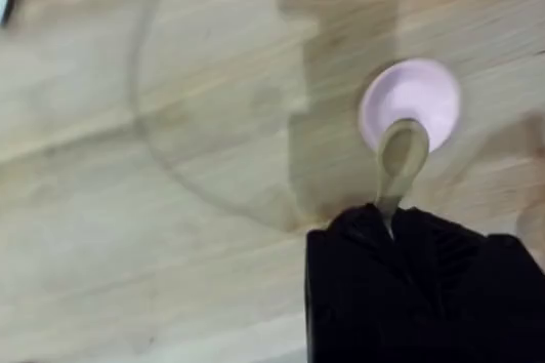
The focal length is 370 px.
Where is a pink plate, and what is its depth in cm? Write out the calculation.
Location: (413, 91)
Opposite edges: (361, 103), (459, 105)
Size in the image = sqrt((459 - 361)**2 + (105 - 103)**2) = 98 px
Real size ~ 8.0 cm
Depth = focal length * real size / size in the image = 370 * 8.0 / 98 = 30.2 cm
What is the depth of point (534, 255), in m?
0.37
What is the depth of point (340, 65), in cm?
30.0
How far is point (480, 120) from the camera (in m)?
0.32
